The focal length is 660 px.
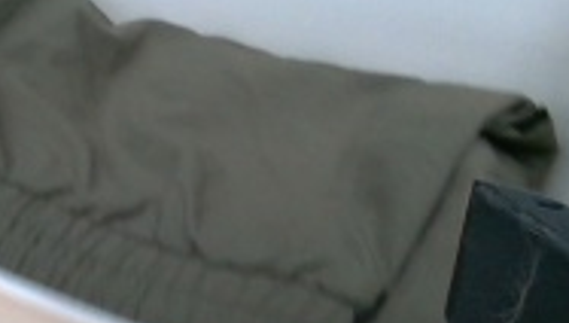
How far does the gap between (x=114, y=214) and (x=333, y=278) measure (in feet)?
0.263

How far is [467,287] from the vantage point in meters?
0.103

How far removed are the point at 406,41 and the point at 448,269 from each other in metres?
0.116

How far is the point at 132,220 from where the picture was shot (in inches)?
9.11

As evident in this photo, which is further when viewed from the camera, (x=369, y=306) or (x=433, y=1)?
(x=433, y=1)

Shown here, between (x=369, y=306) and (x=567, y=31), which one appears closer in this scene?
(x=369, y=306)

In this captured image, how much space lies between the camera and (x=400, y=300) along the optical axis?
0.649 ft

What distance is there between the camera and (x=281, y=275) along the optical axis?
209 mm

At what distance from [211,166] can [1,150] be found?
79 millimetres

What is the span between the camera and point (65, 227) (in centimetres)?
22.3

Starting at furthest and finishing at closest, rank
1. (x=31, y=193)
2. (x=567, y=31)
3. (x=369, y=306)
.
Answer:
(x=567, y=31) → (x=31, y=193) → (x=369, y=306)

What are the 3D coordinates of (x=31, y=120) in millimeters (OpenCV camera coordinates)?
(-95, -16, 238)

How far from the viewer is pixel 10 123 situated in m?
0.233

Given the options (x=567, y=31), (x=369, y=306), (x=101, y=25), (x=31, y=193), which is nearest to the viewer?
(x=369, y=306)

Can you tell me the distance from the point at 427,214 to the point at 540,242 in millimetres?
128

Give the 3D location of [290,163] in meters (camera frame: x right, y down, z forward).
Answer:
(0.001, 0.001, 0.257)

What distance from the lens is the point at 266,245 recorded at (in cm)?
22.2

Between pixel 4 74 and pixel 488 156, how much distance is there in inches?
6.92

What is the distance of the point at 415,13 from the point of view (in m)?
0.279

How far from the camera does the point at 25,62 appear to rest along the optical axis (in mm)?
251

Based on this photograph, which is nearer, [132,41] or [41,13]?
[41,13]

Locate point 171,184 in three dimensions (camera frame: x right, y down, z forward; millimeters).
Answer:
(-43, 9, 247)

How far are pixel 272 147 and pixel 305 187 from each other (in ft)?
0.084
